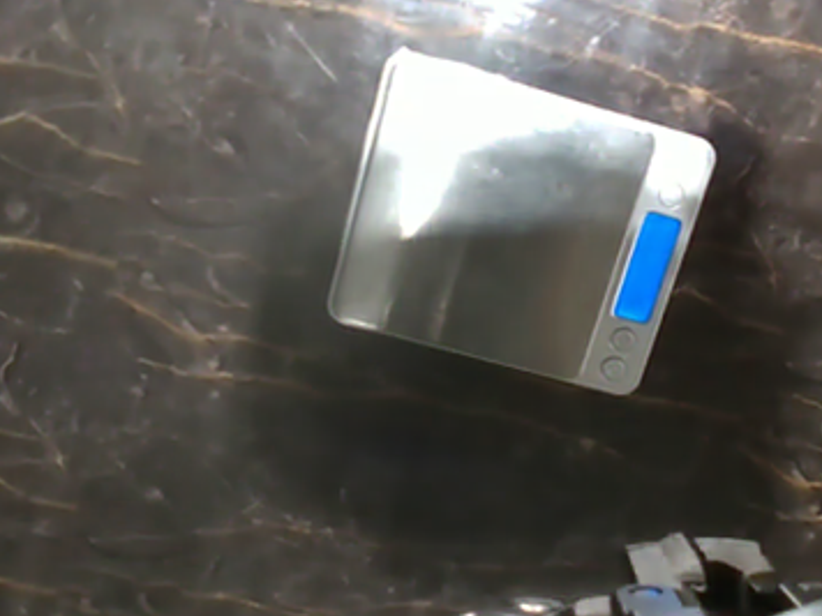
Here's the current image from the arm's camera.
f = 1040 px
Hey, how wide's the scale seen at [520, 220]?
Roughly 129 mm.
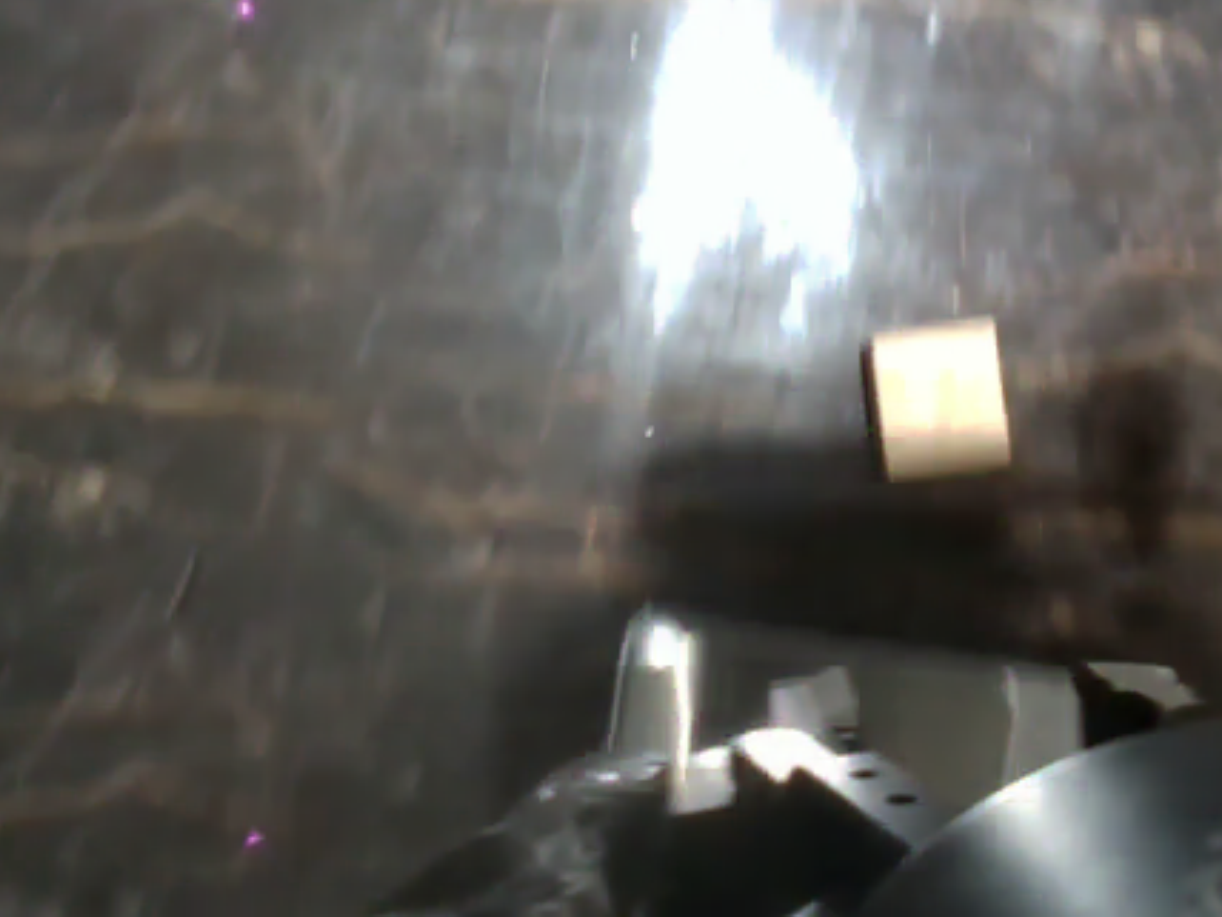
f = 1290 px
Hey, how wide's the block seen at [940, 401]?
Roughly 33 mm.
